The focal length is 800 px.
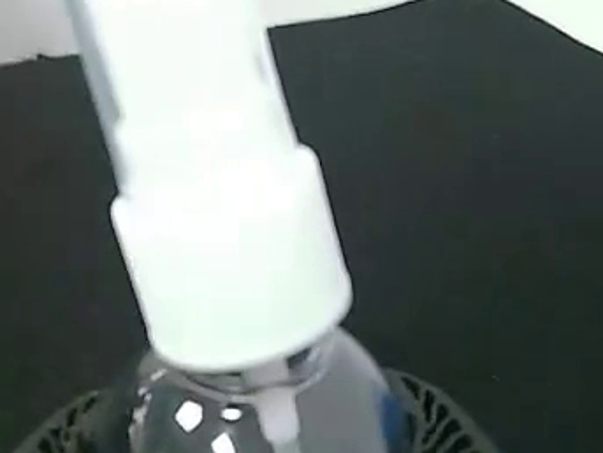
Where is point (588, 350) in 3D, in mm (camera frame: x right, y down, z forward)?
(81, 35, 227)

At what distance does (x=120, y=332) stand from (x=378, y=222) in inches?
3.93

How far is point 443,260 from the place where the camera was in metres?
0.260

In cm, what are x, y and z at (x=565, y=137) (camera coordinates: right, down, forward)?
(11.2, -3.8, 34.4)

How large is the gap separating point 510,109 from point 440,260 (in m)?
0.134

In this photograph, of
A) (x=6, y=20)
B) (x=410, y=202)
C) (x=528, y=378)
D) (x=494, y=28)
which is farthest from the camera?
(x=6, y=20)

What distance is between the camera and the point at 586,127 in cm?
35.3

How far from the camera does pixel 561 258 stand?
260 mm

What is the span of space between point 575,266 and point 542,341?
0.040 m

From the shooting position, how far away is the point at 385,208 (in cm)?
28.8

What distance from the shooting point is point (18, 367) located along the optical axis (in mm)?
218

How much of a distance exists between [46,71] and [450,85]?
0.617 ft

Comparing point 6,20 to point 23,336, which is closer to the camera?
point 23,336

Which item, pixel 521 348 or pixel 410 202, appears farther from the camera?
pixel 410 202

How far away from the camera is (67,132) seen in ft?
1.051

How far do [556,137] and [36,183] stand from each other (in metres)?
0.213

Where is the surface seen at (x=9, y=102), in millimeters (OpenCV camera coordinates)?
(-123, -52, 338)

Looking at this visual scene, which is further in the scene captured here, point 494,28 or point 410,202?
point 494,28

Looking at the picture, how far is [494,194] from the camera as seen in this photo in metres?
0.298

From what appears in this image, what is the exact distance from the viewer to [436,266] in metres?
0.257

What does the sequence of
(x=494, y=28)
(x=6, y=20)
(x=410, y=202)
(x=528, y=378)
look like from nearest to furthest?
(x=528, y=378), (x=410, y=202), (x=494, y=28), (x=6, y=20)

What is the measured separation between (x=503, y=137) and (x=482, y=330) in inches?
5.25

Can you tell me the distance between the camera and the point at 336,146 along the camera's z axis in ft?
1.093
